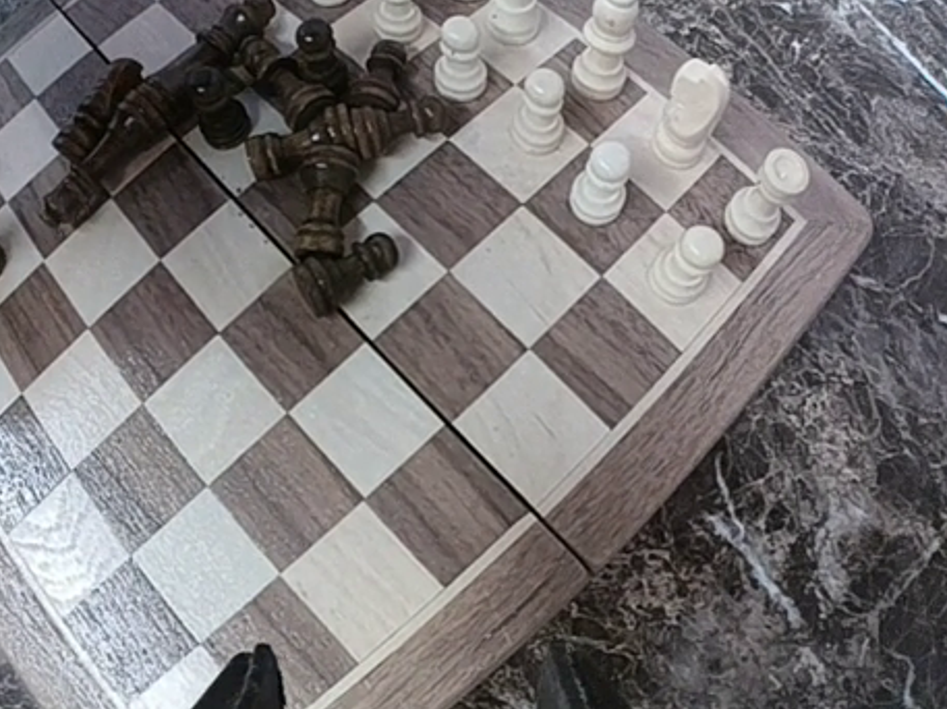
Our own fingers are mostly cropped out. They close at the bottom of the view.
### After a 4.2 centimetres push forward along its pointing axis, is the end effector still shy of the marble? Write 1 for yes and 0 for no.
1

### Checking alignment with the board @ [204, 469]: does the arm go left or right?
left

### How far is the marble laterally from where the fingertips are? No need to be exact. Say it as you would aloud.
fourteen centimetres to the right

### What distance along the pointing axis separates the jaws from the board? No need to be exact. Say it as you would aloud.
nine centimetres

